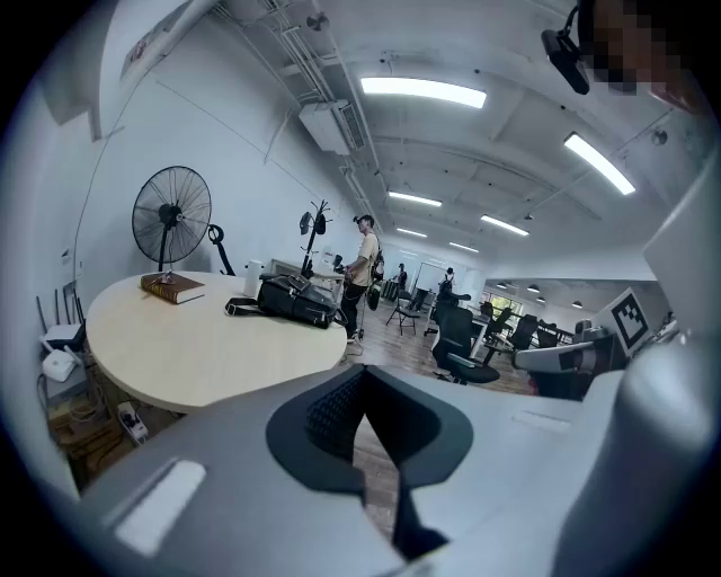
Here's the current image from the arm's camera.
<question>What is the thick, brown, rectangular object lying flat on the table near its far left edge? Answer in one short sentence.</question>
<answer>It looks like a thick hardcover book.</answer>
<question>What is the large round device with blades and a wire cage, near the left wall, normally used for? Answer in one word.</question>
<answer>Cooling</answer>
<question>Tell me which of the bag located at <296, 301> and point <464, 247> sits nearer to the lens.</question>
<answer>the bag located at <296, 301></answer>
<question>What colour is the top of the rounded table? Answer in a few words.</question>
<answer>Light beige</answer>
